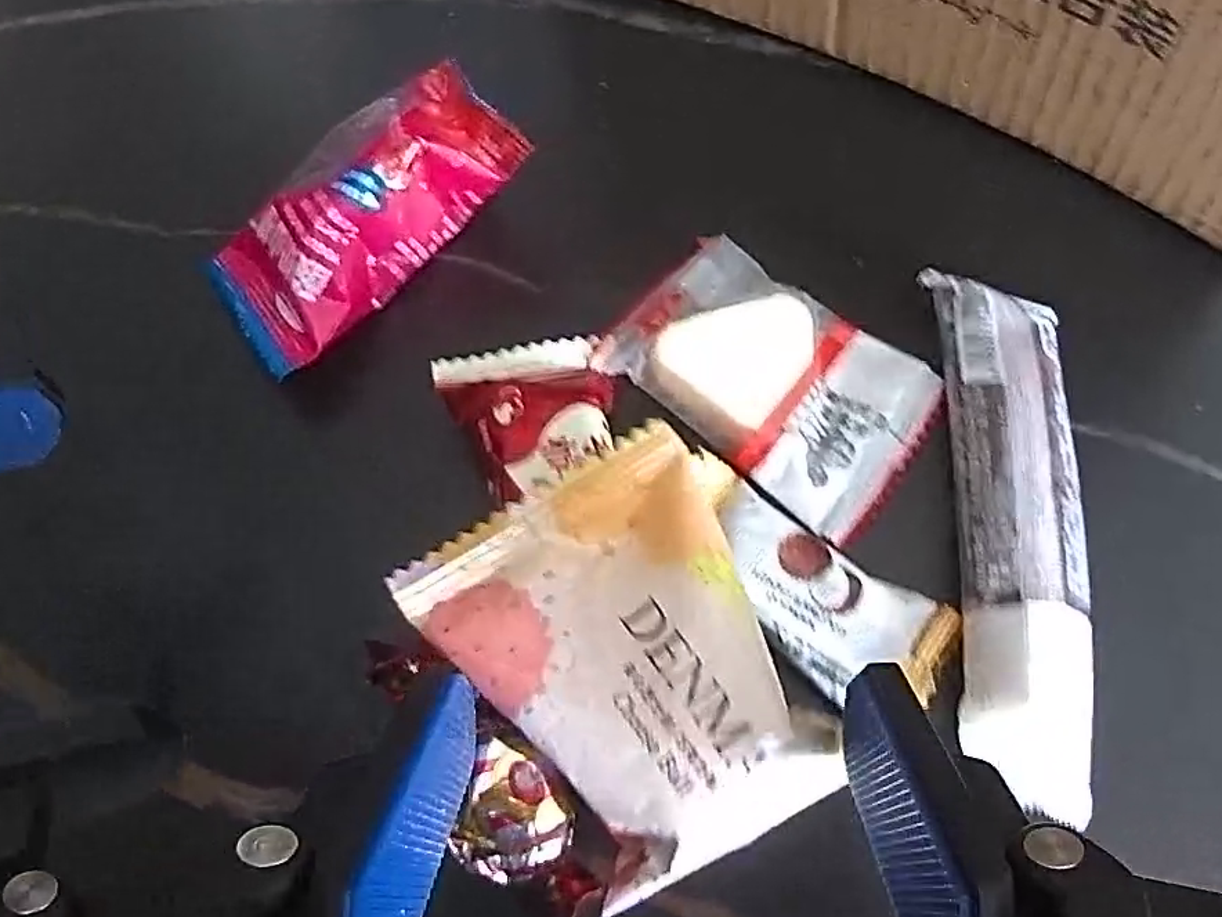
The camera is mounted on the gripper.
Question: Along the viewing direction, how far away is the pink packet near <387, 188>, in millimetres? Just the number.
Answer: 167

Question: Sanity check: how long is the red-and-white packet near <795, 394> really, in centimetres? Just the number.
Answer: 6.0

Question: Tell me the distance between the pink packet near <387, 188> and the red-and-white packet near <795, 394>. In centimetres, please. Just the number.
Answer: 9.4

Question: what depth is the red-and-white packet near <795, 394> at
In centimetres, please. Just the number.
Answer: 16.0

